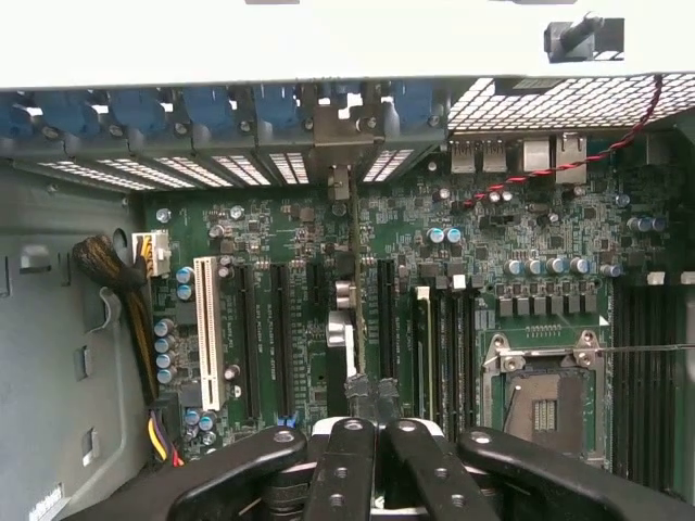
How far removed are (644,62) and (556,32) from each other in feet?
0.08

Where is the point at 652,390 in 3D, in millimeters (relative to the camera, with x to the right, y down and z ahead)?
(189, 77, 262)

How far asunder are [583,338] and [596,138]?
11.7 centimetres

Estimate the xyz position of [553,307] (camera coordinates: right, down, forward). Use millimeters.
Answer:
(123, 25, 252)

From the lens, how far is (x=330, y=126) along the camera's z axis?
13.7 cm

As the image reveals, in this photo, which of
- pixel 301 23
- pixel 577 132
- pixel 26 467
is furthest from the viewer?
pixel 577 132

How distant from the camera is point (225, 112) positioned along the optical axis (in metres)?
0.13

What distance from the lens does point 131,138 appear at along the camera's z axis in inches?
5.32

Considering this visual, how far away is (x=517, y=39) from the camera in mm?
98

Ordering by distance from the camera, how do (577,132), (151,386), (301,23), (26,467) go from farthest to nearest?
1. (151,386)
2. (577,132)
3. (26,467)
4. (301,23)

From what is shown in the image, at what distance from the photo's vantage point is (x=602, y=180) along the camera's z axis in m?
0.25

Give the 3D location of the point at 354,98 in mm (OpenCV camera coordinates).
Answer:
(3, -53, 135)

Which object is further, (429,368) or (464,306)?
(464,306)

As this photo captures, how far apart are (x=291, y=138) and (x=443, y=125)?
50 mm

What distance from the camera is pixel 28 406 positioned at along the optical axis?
0.15 m

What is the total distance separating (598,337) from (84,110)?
0.28 m

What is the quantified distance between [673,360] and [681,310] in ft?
0.10

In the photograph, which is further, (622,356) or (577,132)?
(622,356)

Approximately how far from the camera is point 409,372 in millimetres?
254

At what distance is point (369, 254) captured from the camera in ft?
0.82

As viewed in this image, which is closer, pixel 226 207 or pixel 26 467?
pixel 26 467

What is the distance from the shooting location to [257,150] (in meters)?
0.14

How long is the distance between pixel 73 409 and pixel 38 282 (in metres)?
0.06
